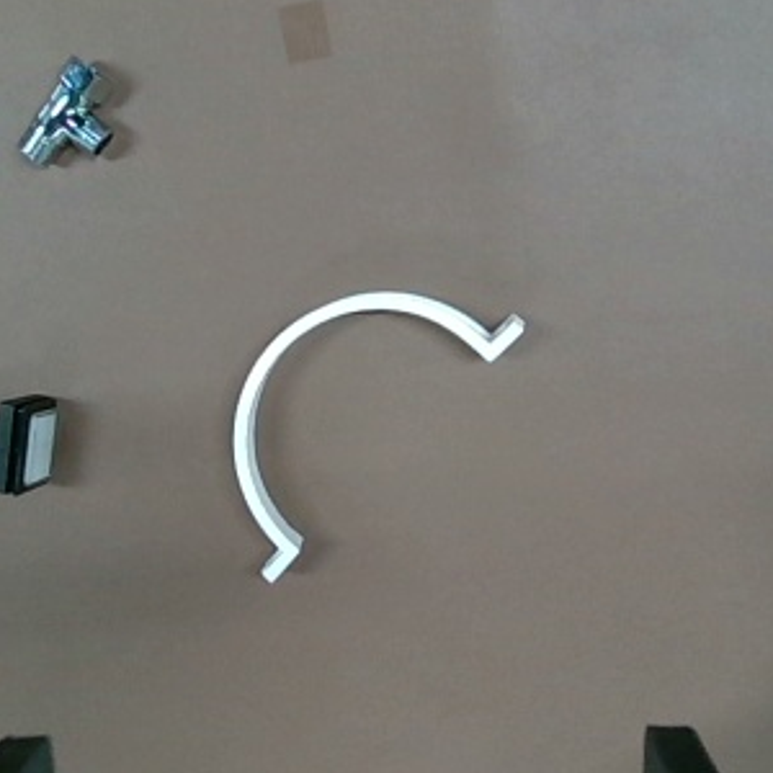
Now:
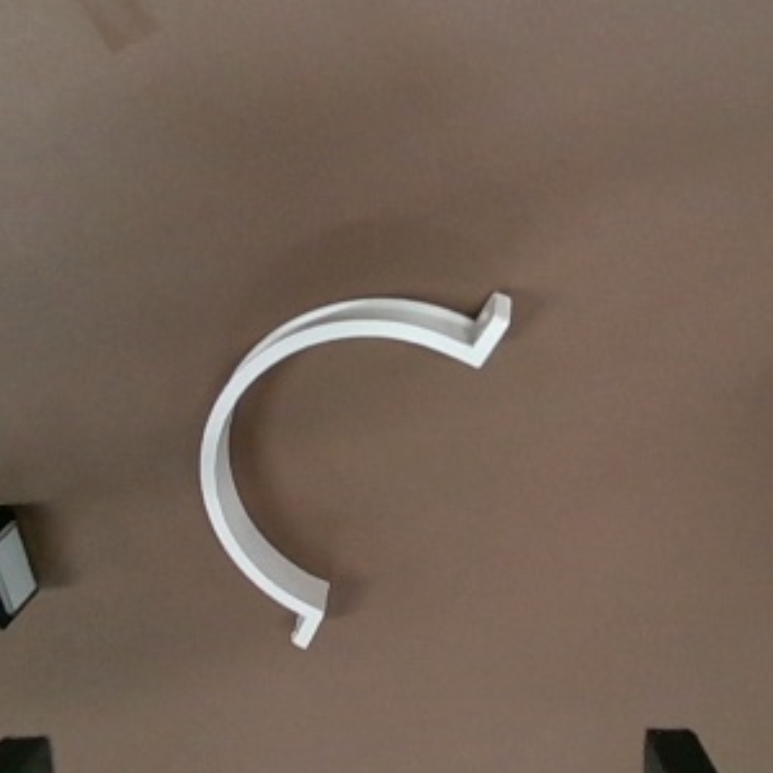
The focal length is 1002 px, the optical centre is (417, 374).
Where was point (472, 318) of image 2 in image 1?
[490, 330]
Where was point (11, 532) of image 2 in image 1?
[52, 415]
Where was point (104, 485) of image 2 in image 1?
[145, 398]
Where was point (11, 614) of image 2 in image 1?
[26, 486]
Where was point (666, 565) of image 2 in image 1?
[585, 588]
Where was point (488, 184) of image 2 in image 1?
[529, 231]
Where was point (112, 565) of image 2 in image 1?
[122, 474]
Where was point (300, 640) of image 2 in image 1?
[268, 576]
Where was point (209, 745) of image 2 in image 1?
[139, 680]
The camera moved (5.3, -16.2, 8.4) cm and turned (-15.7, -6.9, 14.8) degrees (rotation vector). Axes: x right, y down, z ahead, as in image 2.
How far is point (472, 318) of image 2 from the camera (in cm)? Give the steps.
Same point in image 1: (490, 330)
Lens distortion: small
Corrected for the turn = (490, 330) rotated by (15.7, 6.9, -14.8) degrees = (568, 9)
Shift in y = 9 - 318 = -309 px
Pixels from centre = 9 - 374 = -365 px
Depth = (focal length × move down - pixels from centre × move ahead) / shift = (1002 × (-16.2) - (-365) × 8.4) / (-309) = (-16232.4 - (-3066)) / (-309) = -13166.4 / (-309) = 42.6 cm
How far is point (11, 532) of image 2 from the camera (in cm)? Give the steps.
Same point in image 1: (52, 415)
Lens distortion: small
Corrected for the turn = (52, 415) rotated by (15.7, 6.9, -14.8) degrees = (166, 219)
Shift in y = 219 - 532 = -313 px
Pixels from centre = 219 - 374 = -155 px
Depth = (focal length × move down - pixels from centre × move ahead) / shift = (1002 × (-16.2) - (-155) × 8.4) / (-313) = (-16232.4 - (-1302)) / (-313) = -14930.4 / (-313) = 47.7 cm
